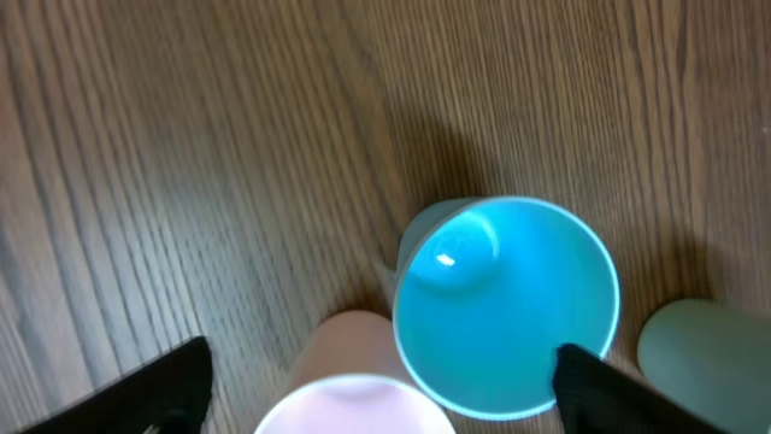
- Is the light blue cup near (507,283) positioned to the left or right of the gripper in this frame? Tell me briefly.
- Right, as far as I can tell.
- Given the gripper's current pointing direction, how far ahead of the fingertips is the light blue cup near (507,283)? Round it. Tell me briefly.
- Roughly 9 centimetres ahead of the tips.
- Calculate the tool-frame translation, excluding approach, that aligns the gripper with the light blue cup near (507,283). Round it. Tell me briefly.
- The gripper should go 6 centimetres right and 4 centimetres down.
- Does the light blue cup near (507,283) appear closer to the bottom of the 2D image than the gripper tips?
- No.
